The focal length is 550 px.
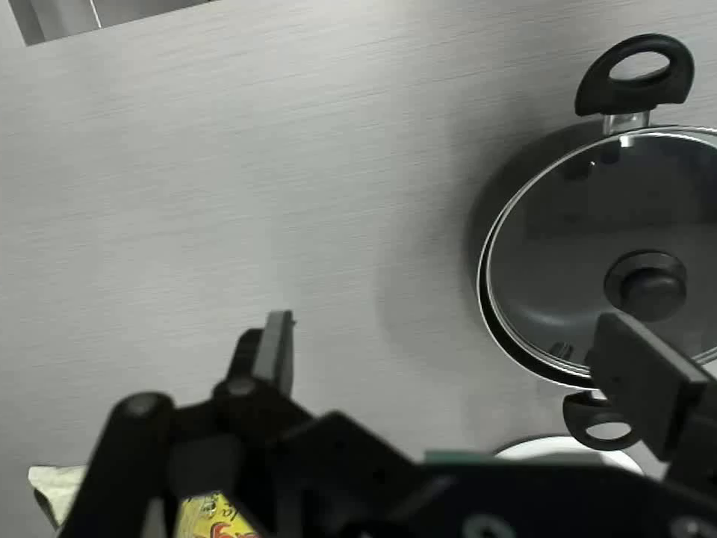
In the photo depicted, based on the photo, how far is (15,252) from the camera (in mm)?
640

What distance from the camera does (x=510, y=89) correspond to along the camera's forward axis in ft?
1.75

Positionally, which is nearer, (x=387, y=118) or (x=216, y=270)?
(x=387, y=118)

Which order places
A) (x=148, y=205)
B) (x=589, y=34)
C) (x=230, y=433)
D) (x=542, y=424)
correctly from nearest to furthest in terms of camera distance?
1. (x=230, y=433)
2. (x=589, y=34)
3. (x=148, y=205)
4. (x=542, y=424)

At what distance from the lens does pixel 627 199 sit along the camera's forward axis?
0.49 meters

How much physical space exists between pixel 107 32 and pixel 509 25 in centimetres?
38.6

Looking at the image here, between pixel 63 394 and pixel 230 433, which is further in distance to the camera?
pixel 63 394

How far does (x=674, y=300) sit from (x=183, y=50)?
49.5 centimetres

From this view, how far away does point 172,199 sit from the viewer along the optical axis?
601 millimetres

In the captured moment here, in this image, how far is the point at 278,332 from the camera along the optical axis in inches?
5.54

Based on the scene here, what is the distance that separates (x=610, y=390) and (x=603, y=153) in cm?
36.4

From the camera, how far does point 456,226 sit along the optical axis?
23.45 inches

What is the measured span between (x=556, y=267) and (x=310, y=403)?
0.36 m

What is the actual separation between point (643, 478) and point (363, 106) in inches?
19.51

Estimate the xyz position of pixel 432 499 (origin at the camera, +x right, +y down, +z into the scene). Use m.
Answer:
(0.010, 0.033, 0.078)

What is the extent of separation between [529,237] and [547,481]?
1.425ft

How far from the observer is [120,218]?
2.015 ft

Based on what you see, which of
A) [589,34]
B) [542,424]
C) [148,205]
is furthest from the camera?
[542,424]

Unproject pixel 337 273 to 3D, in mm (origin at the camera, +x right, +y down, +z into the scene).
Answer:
(-24, 6, 628)

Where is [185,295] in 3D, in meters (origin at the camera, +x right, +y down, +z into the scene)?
(-0.208, 0.032, 0.652)

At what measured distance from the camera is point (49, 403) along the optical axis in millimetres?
738

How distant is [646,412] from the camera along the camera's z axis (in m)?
0.14

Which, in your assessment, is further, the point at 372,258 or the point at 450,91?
the point at 372,258
